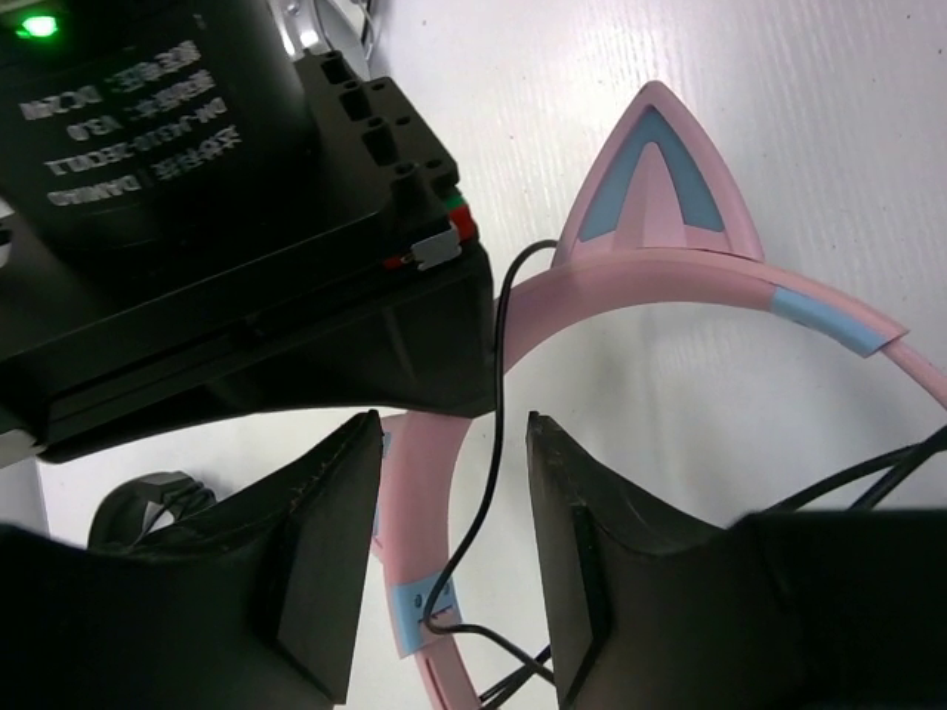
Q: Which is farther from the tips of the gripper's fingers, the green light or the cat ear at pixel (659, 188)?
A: green light
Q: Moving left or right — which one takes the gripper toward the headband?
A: right
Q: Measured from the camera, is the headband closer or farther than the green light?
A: farther
